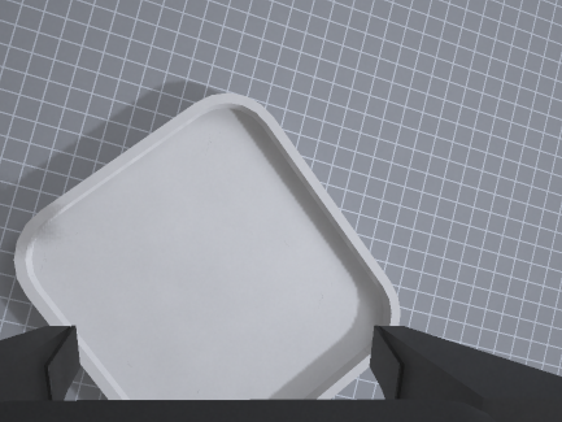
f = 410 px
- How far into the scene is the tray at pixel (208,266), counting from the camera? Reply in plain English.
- Close to 17.3 cm.
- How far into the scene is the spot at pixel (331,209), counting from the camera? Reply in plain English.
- Close to 18.0 cm.
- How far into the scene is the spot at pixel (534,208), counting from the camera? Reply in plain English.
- Close to 21.7 cm.
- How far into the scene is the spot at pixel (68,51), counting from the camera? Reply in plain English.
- Close to 16.6 cm.
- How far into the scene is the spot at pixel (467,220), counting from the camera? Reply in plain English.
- Close to 20.8 cm.
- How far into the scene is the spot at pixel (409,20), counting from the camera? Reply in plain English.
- Close to 20.5 cm.
